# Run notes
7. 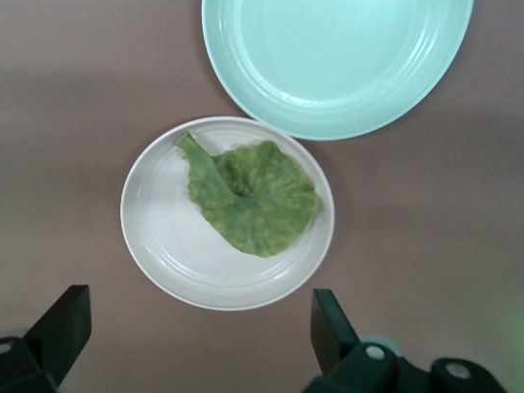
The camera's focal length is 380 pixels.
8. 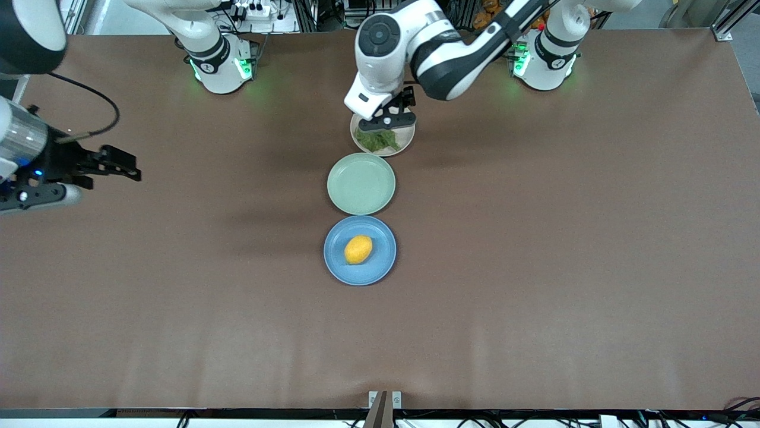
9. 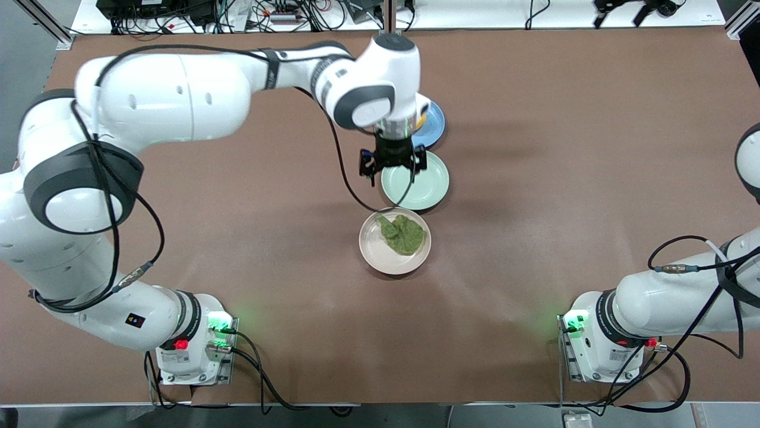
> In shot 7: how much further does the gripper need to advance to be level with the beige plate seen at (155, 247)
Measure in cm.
21.0 cm
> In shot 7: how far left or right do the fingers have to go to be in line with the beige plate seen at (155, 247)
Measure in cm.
6.0 cm to the left
